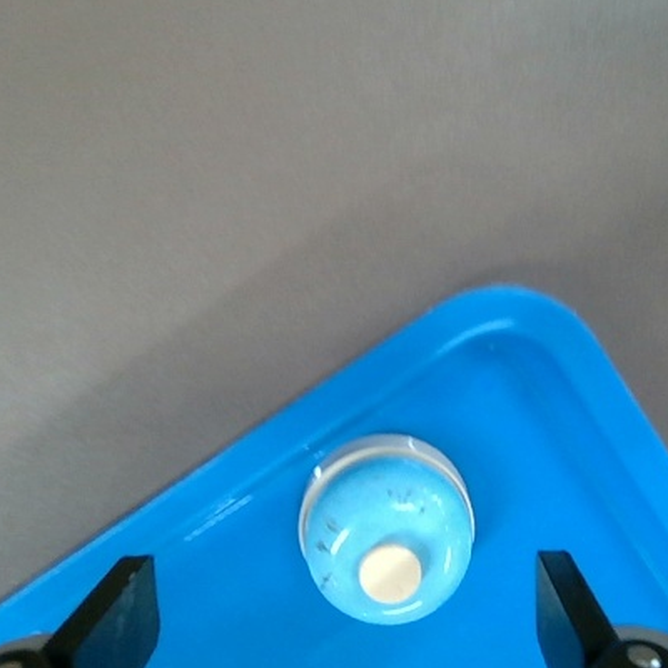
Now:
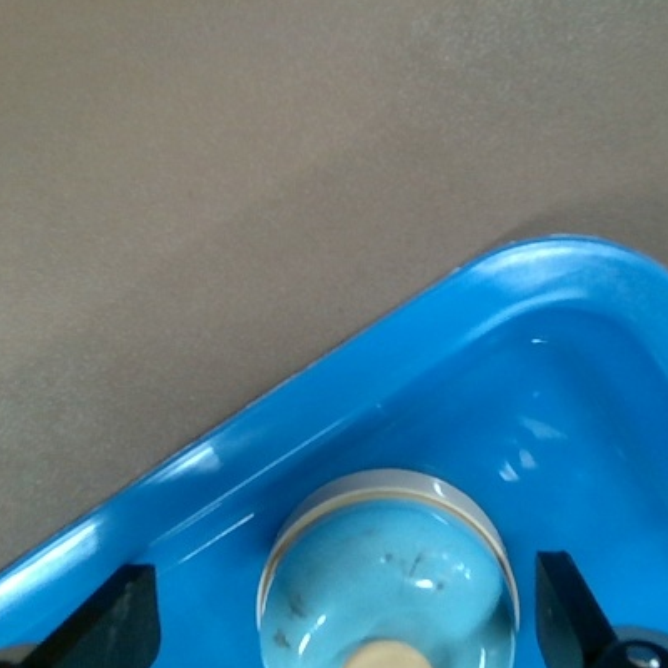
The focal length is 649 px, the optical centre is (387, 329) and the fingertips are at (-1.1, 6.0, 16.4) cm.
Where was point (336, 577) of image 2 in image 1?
[356, 506]
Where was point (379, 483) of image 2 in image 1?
[383, 447]
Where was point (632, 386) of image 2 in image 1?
[551, 381]
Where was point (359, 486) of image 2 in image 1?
[369, 449]
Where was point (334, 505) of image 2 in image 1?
[353, 460]
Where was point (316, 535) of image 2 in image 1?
[342, 480]
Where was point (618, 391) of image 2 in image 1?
[545, 384]
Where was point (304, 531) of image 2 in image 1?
[334, 477]
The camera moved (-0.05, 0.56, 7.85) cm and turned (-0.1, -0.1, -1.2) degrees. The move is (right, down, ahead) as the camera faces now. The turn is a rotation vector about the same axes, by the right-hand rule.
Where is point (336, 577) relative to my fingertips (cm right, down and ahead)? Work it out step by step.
Match in image 1: (356, 506)
Lens distortion: small
With the camera's turn undone = (356, 506) rotated by (0.1, 0.1, 1.2) degrees = (353, 504)
Parallax in y = 504 - 577 = -73 px
Pixels from centre = 504 - 329 = 175 px
Depth = (focal length × move down - pixels from centre × move ahead) / parallax = (649 × 0.56 - 175 × 7.85) / (-73) = (363.44 - 1373.75) / (-73) = -1010.31 / (-73) = 13.8 cm
Right of the camera = (x - centre x) × depth / focal length = (336 - 387) × 13.8 / 649 = -1.1 cm
Down from the camera = (y - centre y) × depth / focal length = (577 - 329) × 13.8 / 649 = 5.3 cm
Offset = (right, down, depth) - fingertips = (-1.1, 5.3, 13.8) - (-1.1, 6.0, 16.4) = (0.0, -0.7, -2.6) cm
Between the fingers? yes
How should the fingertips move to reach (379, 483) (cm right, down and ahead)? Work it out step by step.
Match in image 1: (383, 447)
Lens distortion: small
With the camera's turn undone = (383, 447) rotated by (0.1, 0.1, 1.2) degrees = (382, 446)
Parallax in y = 446 - 483 = -37 px
Pixels from centre = 446 - 329 = 117 px
Depth = (focal length × move down - pixels from centre × move ahead) / parallax = (649 × 0.56 - 117 × 7.85) / (-37) = (363.44 - 918.45) / (-37) = -555.01 / (-37) = 15.0 cm
Right of the camera = (x - centre x) × depth / focal length = (379 - 387) × 15.0 / 649 = -0.2 cm
Down from the camera = (y - centre y) × depth / focal length = (483 - 329) × 15.0 / 649 = 3.6 cm
Offset = (right, down, depth) - fingertips = (-0.2, 3.6, 15.0) - (-1.1, 6.0, 16.4) = (0.9, -2.4, -1.4) cm
Between the fingers? no
